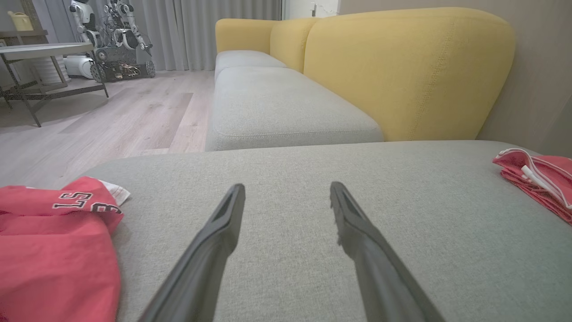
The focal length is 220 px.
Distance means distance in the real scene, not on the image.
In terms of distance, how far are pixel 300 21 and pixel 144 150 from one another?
4.709ft

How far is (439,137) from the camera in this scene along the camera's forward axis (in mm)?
690

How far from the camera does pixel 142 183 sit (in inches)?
13.29

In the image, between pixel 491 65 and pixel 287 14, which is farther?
pixel 287 14

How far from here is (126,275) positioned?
0.686 ft

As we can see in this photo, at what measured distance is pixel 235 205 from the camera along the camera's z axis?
90 millimetres

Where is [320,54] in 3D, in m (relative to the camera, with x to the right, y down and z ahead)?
(0.200, -0.675, 1.258)

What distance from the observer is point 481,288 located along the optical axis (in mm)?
212

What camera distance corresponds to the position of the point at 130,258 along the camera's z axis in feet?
0.736

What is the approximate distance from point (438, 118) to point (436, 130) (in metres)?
0.042

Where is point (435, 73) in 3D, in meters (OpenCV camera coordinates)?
(0.412, -0.270, 0.590)

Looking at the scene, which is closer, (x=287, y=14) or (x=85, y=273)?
(x=85, y=273)

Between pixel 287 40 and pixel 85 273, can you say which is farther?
pixel 287 40

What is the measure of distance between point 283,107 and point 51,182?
1.073m

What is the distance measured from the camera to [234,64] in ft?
5.283

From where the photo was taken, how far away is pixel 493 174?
0.390 meters

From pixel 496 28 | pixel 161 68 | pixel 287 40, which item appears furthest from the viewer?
pixel 161 68

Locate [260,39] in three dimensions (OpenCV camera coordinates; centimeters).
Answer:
(-30.2, -154.9, 255.3)

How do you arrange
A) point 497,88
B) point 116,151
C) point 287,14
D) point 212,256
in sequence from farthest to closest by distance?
point 287,14 → point 116,151 → point 497,88 → point 212,256

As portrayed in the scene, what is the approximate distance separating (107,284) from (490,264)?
0.386 m

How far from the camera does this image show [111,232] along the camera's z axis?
24.2cm

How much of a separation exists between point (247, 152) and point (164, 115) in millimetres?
1501

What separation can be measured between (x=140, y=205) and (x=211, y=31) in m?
3.686
